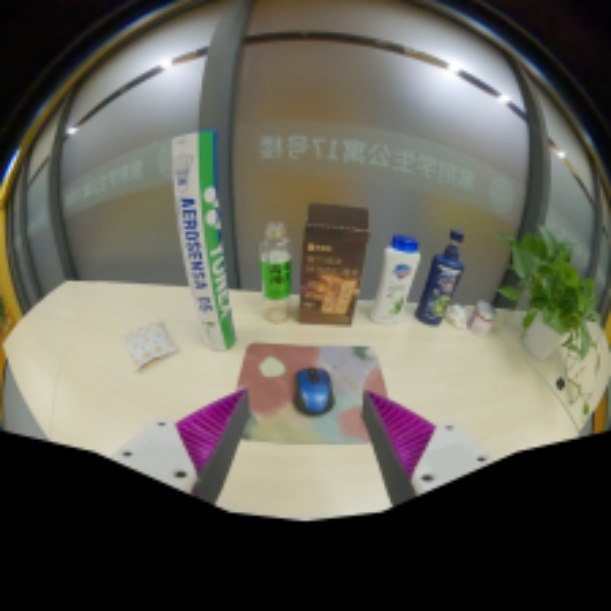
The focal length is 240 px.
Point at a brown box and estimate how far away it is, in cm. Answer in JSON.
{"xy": [336, 238], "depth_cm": 40.9}
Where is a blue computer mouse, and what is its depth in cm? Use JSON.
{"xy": [315, 394], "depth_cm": 33.7}
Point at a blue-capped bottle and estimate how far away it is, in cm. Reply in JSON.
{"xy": [443, 276], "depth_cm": 45.8}
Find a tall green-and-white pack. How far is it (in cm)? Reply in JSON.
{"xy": [195, 156], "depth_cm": 23.7}
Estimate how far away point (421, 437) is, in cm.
9.0
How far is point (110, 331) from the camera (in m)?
0.449
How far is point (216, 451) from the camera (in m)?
0.085
